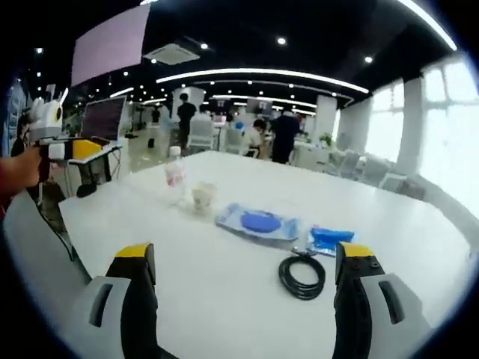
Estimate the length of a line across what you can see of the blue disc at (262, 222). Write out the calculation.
Physical span ≈ 10.7 cm
Edge pixels: (241, 222), (281, 222)
Span in the image = 281 - 241 = 40 px
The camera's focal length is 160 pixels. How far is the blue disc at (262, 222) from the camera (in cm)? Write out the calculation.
Distance = focal length · physical span / span in the image = 160 · 10.7 / 40 = 42.8 cm
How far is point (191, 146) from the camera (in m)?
2.883
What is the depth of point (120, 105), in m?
0.530
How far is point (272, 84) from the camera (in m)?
4.872
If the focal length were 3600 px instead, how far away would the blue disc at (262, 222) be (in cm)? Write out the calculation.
Distance = focal length · physical span / span in the image = 3600 · 10.7 / 40 = 963.0 cm
